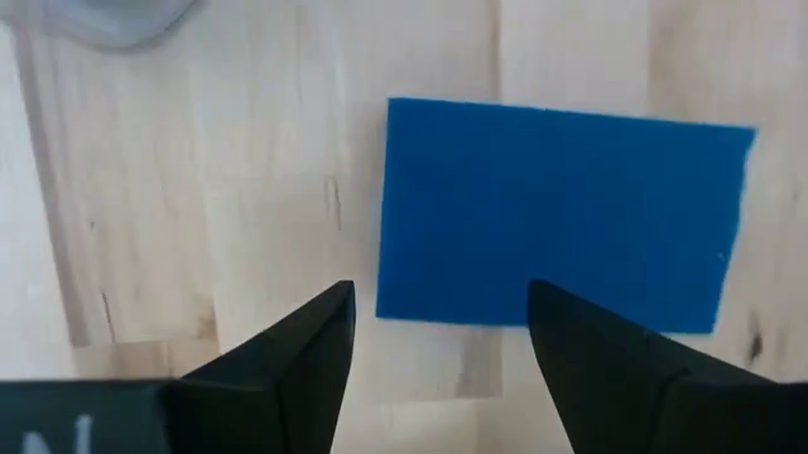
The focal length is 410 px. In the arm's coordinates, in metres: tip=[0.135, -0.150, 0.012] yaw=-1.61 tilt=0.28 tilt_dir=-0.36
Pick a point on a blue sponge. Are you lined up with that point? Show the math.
Blue sponge: pixel (585, 201)
Going straight down, the gripper lands at: (438, 291)
Error right in the picture: about 0.043 m
Error up in the picture: about 0.028 m
Picture right, in the arm's axes = (cos(yaw), sin(yaw)) = (cos(-1.61), sin(-1.61)) = (-0.039, -0.999)
Picture up, in the arm's axes = (-sin(yaw), cos(yaw)) = (0.999, -0.039)
Move = error right * picture right + error up * picture up = 0.043 * (-0.039, -0.999) + 0.028 * (0.999, -0.039) = (0.026, -0.044) m
New position = tip + move = (0.135, -0.150) + (0.026, -0.044) = (0.161, -0.194) m
Length of the move = sqrt(0.026^2 + (-0.044)^2) = 0.051 m
Lined up (within 0.02 m)? 0.051 >= 0.02, so no
